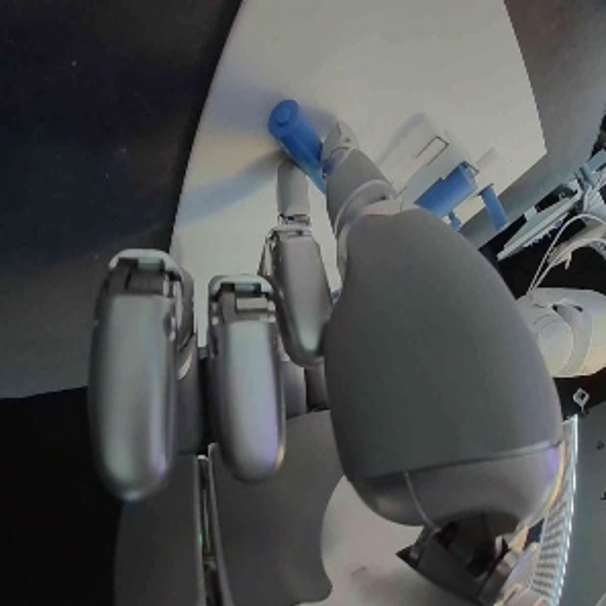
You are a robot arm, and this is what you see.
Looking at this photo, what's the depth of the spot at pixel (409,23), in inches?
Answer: 3.1 inches.
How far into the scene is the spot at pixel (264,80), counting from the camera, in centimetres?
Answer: 8.6 centimetres.
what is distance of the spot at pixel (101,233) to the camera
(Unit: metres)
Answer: 0.123 metres.
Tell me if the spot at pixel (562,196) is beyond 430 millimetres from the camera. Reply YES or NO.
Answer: YES.
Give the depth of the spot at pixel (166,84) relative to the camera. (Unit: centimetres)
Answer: 7.8 centimetres.
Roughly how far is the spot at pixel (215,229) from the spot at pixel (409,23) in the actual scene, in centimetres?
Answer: 13.1 centimetres.
